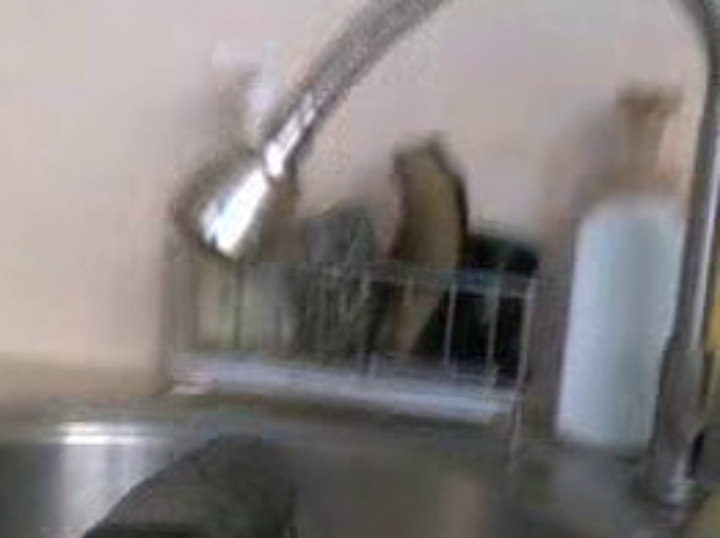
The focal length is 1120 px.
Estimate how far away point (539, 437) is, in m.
0.59
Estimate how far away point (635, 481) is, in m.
0.55
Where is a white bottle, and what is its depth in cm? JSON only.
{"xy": [633, 235], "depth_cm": 56.7}
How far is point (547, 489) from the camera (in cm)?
53.2
